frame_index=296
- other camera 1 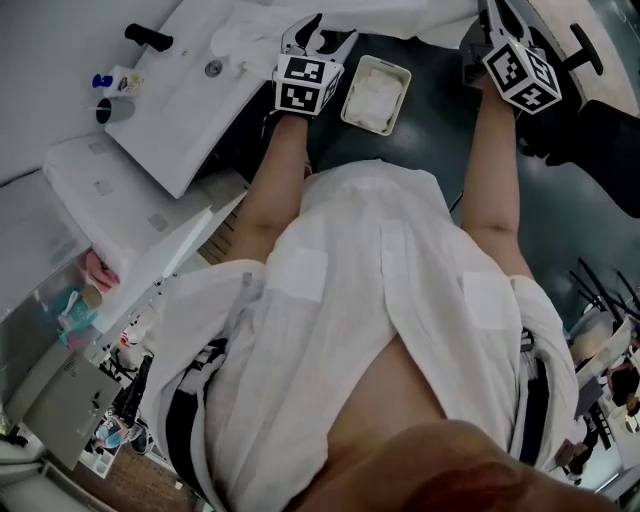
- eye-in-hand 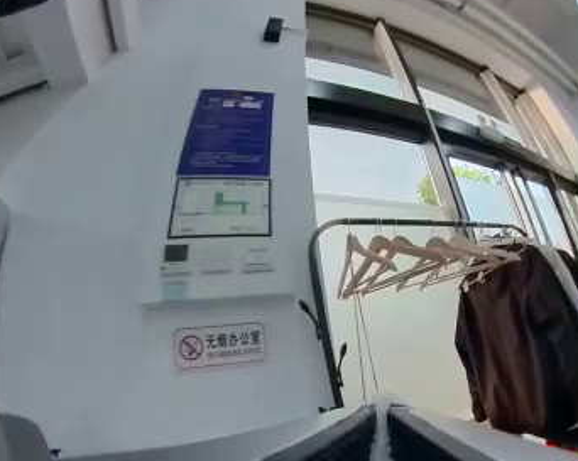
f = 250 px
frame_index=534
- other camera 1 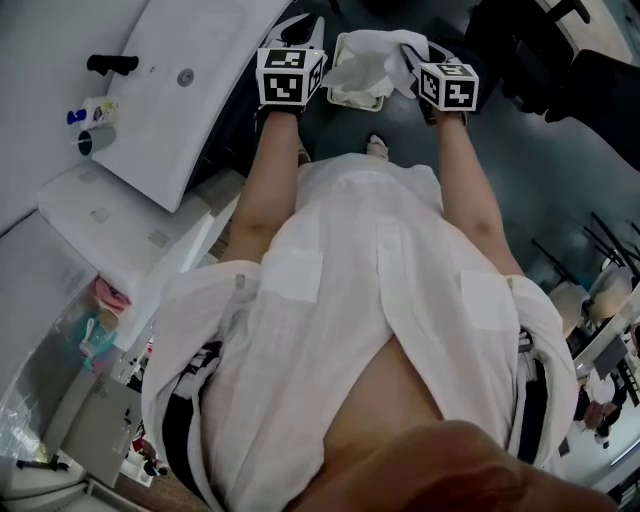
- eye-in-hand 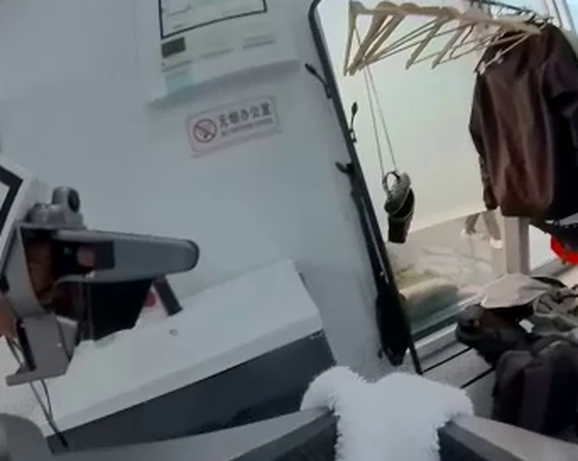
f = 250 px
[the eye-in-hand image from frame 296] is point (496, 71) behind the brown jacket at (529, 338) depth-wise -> Yes
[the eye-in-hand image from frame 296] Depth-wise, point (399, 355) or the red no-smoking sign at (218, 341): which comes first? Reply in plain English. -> Of point (399, 355) and the red no-smoking sign at (218, 341), the one in front from the camera's view is the red no-smoking sign at (218, 341).
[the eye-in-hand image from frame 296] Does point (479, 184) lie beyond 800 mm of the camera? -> Yes
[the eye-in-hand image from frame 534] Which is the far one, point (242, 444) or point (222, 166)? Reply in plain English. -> Of point (242, 444) and point (222, 166), the more distant from the viewpoint is point (222, 166).
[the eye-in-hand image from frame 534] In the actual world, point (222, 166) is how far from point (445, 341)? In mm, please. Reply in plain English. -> The segment joining point (222, 166) and point (445, 341) has a length of 1214 mm.
